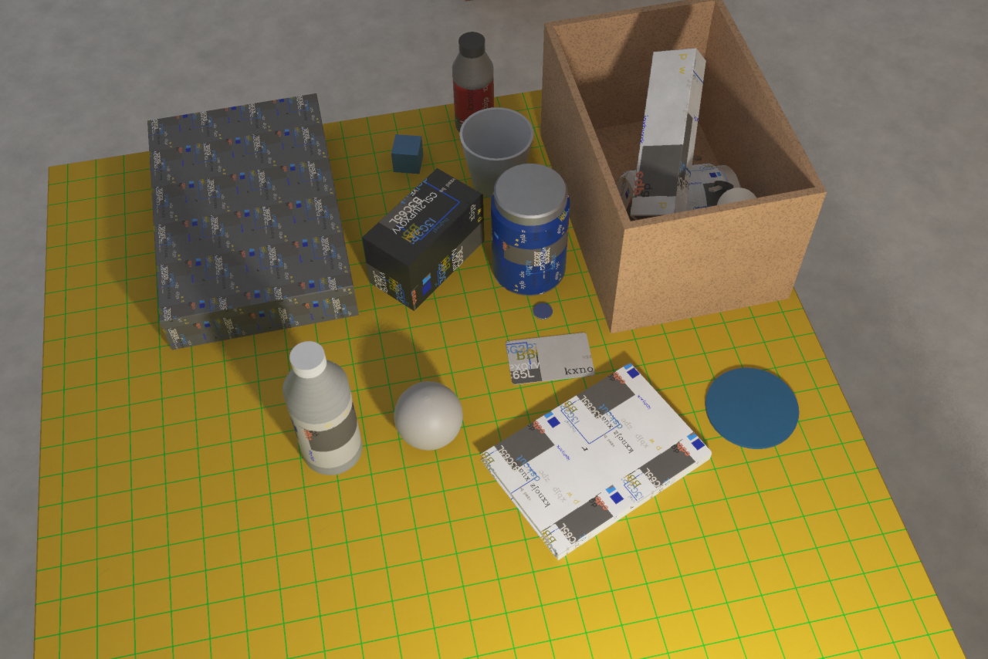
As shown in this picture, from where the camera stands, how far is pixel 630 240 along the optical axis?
1.027 metres

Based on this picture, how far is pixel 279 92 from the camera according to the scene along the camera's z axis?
2.371 meters

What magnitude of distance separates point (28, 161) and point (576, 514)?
1.704 meters

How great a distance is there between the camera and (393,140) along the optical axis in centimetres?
131.7

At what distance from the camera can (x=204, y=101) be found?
2.357m

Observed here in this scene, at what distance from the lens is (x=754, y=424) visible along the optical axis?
108.1 centimetres

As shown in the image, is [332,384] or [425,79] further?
[425,79]

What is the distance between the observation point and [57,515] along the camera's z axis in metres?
1.037

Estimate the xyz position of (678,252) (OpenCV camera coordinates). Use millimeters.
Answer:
(179, -75, 1060)

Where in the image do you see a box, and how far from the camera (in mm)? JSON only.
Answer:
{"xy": [668, 133], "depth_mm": 1087}

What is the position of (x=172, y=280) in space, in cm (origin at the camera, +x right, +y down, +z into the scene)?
(-33.4, -5.1, 113.1)

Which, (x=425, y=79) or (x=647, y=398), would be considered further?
(x=425, y=79)

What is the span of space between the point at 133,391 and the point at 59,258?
0.211 m

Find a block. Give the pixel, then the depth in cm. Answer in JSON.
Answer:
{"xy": [407, 153], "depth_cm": 126.0}

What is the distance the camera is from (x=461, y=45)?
1.223 m

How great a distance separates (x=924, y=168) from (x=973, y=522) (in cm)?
78.8

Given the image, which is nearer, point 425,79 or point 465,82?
point 465,82

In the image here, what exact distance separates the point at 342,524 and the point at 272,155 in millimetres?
445

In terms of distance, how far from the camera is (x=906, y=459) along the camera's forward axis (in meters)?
1.841
